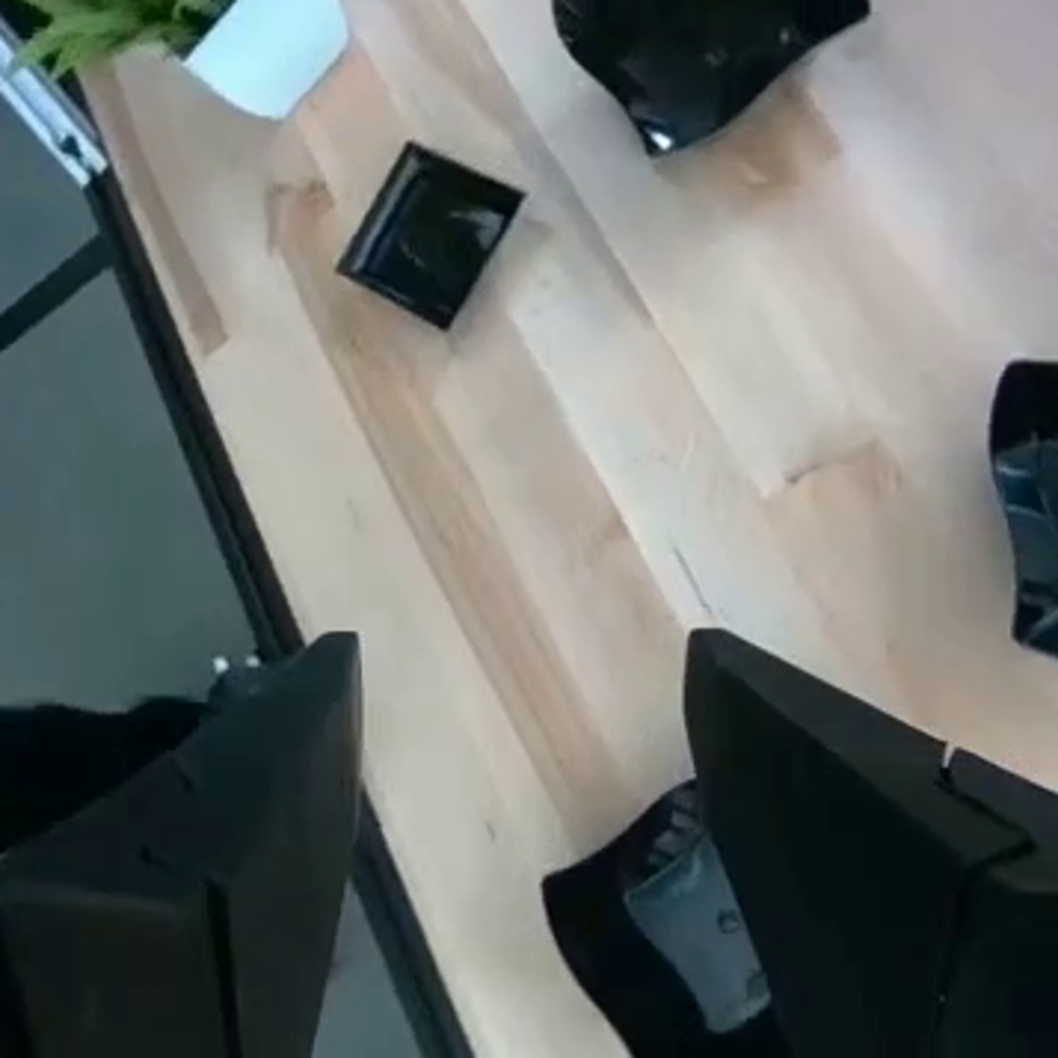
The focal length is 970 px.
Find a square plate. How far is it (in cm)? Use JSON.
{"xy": [437, 223], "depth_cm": 38.9}
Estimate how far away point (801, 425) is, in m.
0.334
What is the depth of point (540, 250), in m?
0.383
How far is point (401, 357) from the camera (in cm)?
40.2
